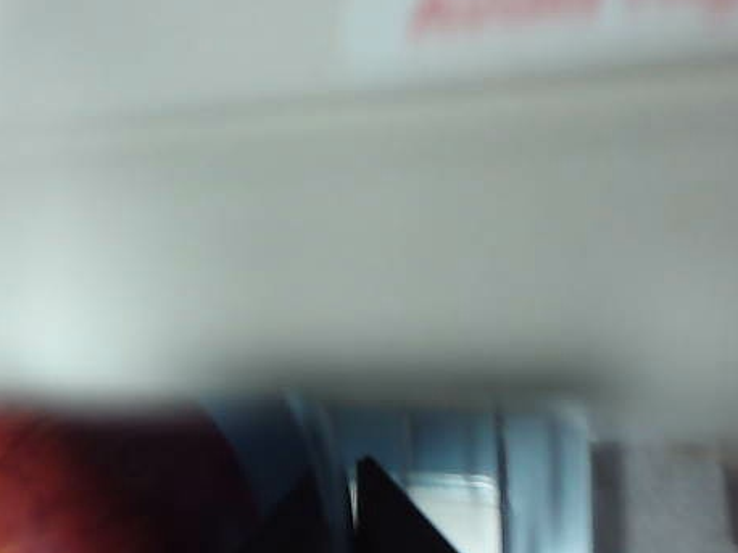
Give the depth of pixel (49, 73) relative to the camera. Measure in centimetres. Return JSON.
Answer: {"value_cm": 17.0}
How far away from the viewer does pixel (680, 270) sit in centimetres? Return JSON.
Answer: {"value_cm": 13.9}
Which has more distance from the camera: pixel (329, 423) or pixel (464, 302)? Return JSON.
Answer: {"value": "pixel (329, 423)"}
